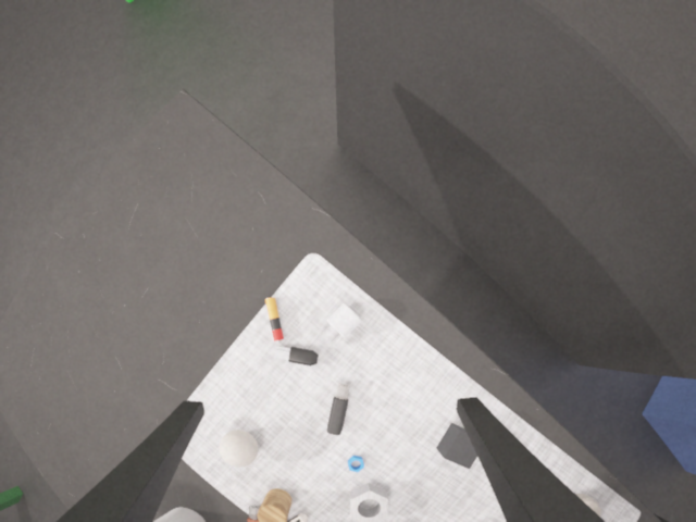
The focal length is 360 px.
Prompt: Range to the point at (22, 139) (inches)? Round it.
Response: Around 42 inches.

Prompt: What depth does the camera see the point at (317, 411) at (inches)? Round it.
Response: It's about 13 inches away.

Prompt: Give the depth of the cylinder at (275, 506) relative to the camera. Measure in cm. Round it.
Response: Roughly 29 centimeters.

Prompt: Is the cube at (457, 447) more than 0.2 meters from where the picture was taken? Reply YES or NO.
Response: YES.

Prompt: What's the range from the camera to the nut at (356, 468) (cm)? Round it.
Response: Close to 33 centimeters.

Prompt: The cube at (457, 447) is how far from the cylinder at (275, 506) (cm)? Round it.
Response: roughly 19 centimeters

